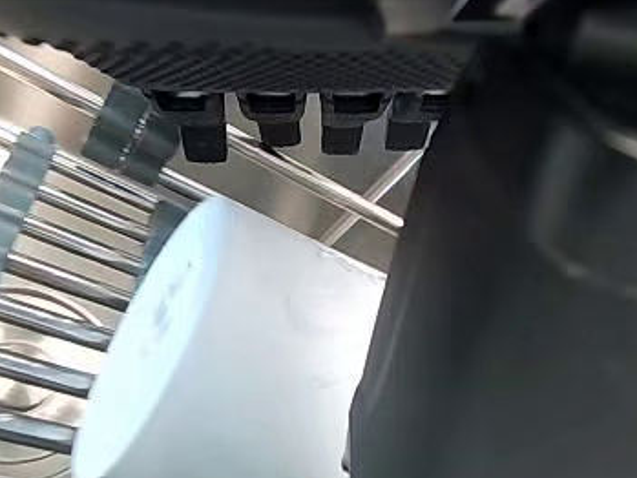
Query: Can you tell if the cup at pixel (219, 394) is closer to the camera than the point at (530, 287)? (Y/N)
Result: N.
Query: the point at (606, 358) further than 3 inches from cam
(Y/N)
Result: N.
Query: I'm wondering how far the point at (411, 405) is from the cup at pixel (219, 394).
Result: Around 5.7 centimeters.
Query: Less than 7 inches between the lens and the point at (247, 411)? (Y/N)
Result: Y.
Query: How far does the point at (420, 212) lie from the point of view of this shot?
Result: The camera is 6.1 centimeters from the point at (420, 212).
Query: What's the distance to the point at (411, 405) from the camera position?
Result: Around 6.2 centimeters.
